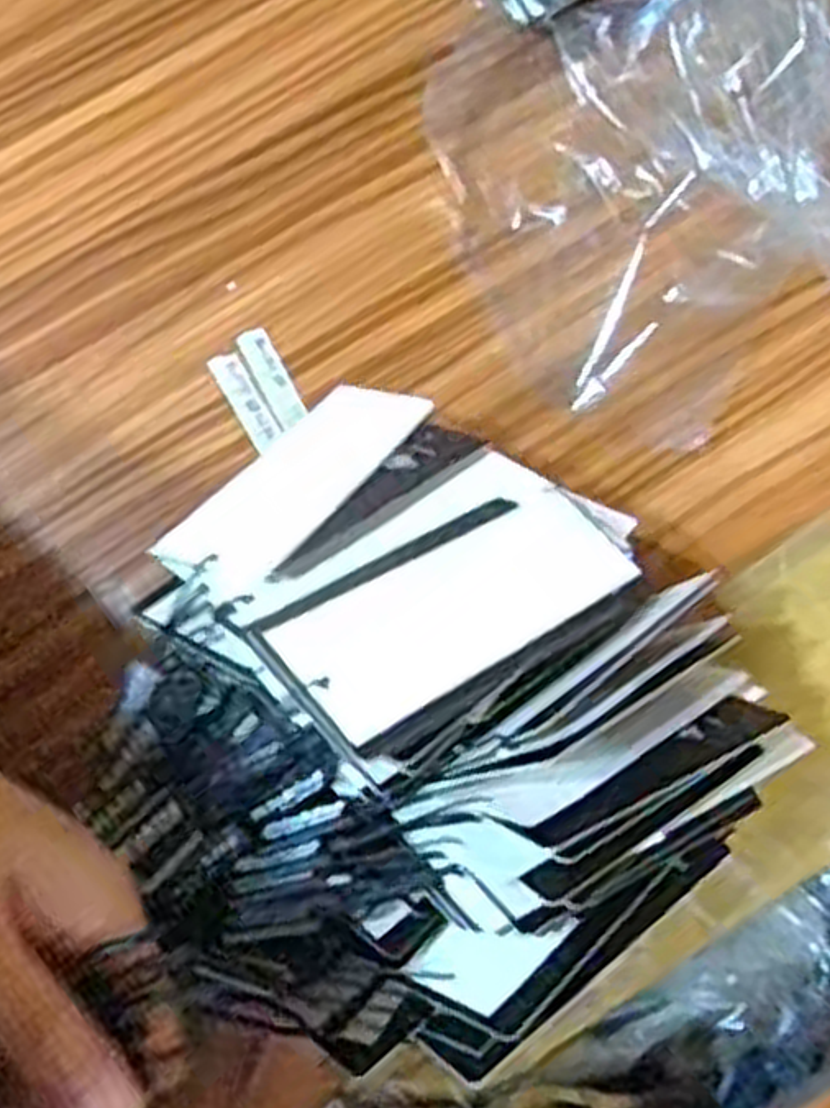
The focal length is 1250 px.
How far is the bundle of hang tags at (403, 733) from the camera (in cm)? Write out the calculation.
Endpoints: (162, 954), (633, 521)
Actual size ≈ 18.8 cm
Size in pixels = √((633 − 162)² + (954 − 521)²) = 640 px
Depth = focal length × actual size ÷ size in pixels = 1250 × 18.8 ÷ 640 = 36.7 cm
